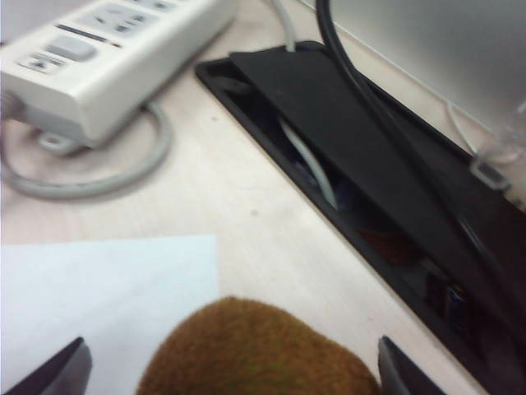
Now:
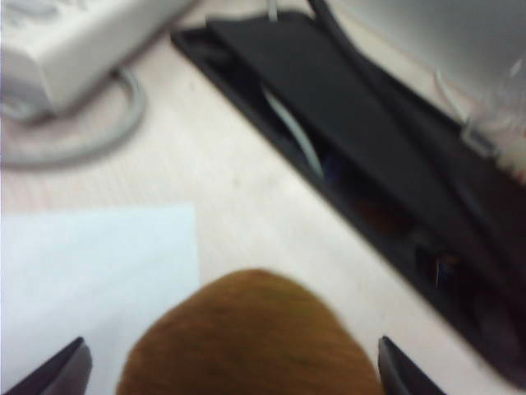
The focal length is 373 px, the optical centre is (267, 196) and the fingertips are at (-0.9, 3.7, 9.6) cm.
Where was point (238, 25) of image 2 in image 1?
[257, 57]
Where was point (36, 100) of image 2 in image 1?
[75, 137]
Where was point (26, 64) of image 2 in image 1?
[67, 103]
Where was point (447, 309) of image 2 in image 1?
[454, 342]
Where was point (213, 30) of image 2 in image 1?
[233, 63]
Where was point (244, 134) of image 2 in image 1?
[262, 166]
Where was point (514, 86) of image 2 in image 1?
[523, 122]
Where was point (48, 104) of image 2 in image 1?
[85, 141]
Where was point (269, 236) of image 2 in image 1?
[284, 266]
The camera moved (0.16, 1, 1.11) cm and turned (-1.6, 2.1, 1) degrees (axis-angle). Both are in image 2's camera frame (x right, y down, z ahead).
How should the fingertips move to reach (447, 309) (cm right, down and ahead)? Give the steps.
Same point in image 1: (454, 342)
Lens distortion: small
Without the rotation = (454, 342) rotated by (1.6, -2.1, -1) degrees = (438, 325)
Disparity in y = 325 - 309 = 16 px
Pixels from centre = 325 - 196 = 129 px
Depth = (focal length × move down - pixels from centre × move ahead) / disparity = (373 × 1 - 129 × 1.11) / 16 = (373 - 143.19) / 16 = 229.81 / 16 = 14.4 cm
Right of the camera = (x - centre x) × depth / focal length = (447 - 267) × 14.4 / 373 = 6.9 cm
Down from the camera = (y - centre y) × depth / focal length = (309 - 196) × 14.4 / 373 = 4.4 cm
Offset = (right, down, depth) - fingertips = (6.9, 4.4, 14.4) - (-0.9, 3.7, 9.6) = (7.8, 0.7, 4.8) cm
Between the fingers? no
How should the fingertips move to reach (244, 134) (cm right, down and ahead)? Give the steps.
Same point in image 1: (262, 166)
Lens distortion: small
Without the rotation = (262, 166) rotated by (1.6, -2.1, -1) degrees = (248, 156)
Disparity in y = 156 - 134 = 22 px
Pixels from centre = 156 - 196 = -40 px
Depth = (focal length × move down - pixels from centre × move ahead) / disparity = (373 × 1 - (-40) × 1.11) / 22 = (373 - (-44.4)) / 22 = 417.4 / 22 = 19.0 cm
Right of the camera = (x - centre x) × depth / focal length = (244 - 267) × 19.0 / 373 = -1.2 cm
Down from the camera = (y - centre y) × depth / focal length = (134 - 196) × 19.0 / 373 = -3.2 cm
Offset = (right, down, depth) - fingertips = (-1.2, -3.2, 19.0) - (-0.9, 3.7, 9.6) = (-0.3, -6.9, 9.4) cm
Between the fingers? no
